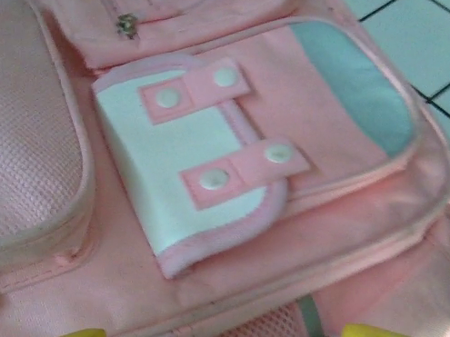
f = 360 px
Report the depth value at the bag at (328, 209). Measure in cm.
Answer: Around 17.9 cm.
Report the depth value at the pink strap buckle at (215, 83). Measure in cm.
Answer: Around 19.3 cm.
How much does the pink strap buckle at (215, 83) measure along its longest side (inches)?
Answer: Around 2.2 in.
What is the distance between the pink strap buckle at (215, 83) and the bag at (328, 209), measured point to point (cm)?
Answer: Around 9.0 cm.
